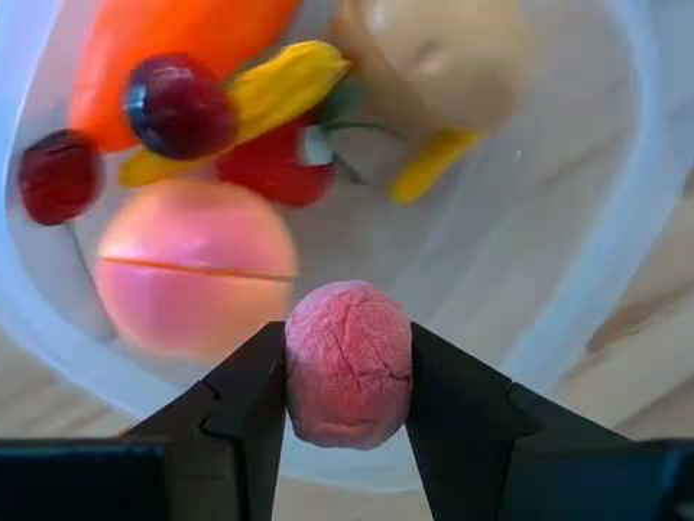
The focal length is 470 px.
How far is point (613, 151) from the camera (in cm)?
19.3
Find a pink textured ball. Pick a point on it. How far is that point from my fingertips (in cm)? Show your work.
Where the fingertips would meet: pixel (350, 346), depth ≈ 11.0 cm
Pink textured ball: pixel (346, 361), depth ≈ 8.6 cm
Ahead = object depth − fingertip depth = 8.6 − 11.0 = -2.4 cm
Right of the fingertips ≈ -0.3 cm
Down from the fingertips ≈ -0.1 cm
Distance = √(ahead² + right² + down²) = √((-2.4)² + (-0.3)² + (-0.1)²) = 2.4 cm
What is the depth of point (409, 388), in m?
0.091
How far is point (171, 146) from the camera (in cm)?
10.9
